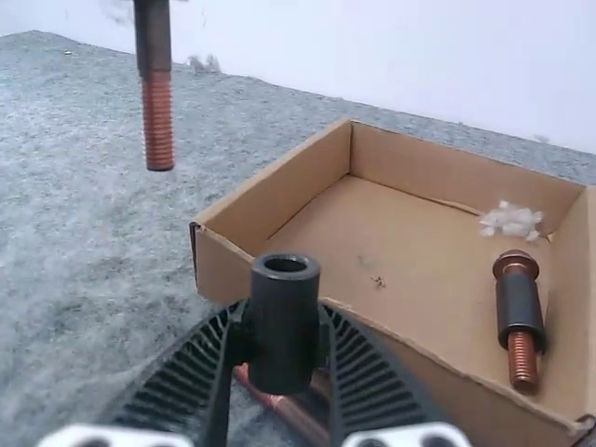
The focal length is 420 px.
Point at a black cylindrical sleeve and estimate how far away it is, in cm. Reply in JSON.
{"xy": [284, 284], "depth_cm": 10.2}
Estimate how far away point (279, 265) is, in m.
0.114
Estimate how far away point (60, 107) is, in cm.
39.1
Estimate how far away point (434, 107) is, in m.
0.411
